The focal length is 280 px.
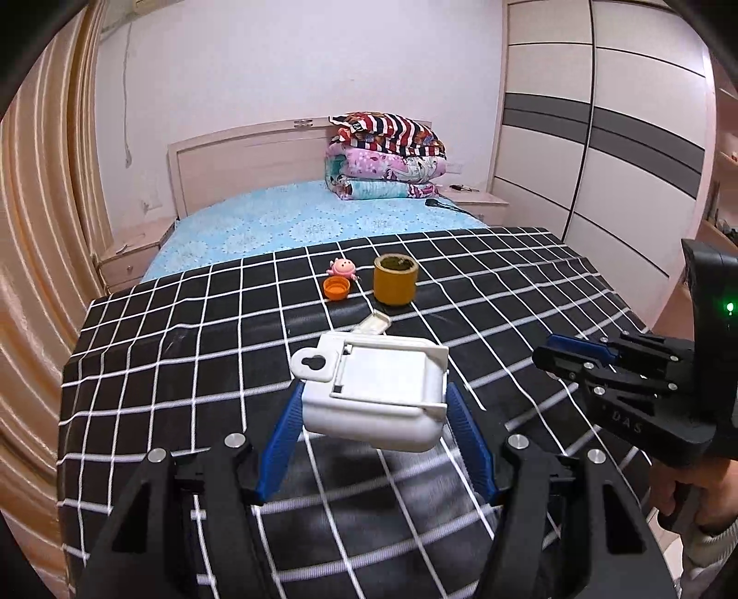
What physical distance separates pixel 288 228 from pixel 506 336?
0.993 meters

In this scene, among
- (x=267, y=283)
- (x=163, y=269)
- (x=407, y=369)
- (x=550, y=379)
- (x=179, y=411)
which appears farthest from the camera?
(x=163, y=269)

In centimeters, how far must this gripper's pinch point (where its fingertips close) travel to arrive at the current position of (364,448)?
8.3

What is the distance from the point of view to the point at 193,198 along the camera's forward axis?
1377mm

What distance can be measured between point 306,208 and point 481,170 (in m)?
1.438

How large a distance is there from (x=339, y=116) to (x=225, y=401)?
1.638 m

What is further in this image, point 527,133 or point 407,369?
point 527,133

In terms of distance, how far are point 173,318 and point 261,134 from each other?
4.993 ft

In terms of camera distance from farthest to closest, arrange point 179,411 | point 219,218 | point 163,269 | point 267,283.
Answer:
point 219,218, point 163,269, point 267,283, point 179,411

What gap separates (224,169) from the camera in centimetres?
134.5

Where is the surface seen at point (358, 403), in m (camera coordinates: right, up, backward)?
(-0.007, -0.033, -0.101)

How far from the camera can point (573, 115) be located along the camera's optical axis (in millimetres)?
1078

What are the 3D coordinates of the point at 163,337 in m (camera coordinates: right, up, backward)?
(-0.232, -0.026, -0.243)

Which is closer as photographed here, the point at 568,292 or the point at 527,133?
the point at 568,292

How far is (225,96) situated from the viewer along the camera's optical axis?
1014 millimetres

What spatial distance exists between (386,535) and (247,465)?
12.7 centimetres

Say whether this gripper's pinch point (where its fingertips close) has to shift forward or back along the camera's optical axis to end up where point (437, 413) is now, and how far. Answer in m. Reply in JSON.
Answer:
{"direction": "back", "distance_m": 0.029}

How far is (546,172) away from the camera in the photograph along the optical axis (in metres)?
1.449

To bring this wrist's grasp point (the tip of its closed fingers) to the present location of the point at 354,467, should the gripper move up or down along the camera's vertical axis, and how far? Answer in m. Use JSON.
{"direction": "down", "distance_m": 0.071}

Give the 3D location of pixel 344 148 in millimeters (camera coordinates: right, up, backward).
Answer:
(-162, 853, -1270)

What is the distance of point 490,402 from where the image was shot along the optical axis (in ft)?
0.709

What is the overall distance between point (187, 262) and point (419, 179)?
1217 millimetres

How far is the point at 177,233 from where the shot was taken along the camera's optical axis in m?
1.150

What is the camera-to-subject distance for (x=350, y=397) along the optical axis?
102 mm

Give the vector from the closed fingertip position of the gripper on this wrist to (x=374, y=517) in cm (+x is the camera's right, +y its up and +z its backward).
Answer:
(-0.1, -9.6, -1.6)

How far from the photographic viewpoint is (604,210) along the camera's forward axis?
3.774 ft

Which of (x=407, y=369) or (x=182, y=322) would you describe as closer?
(x=407, y=369)
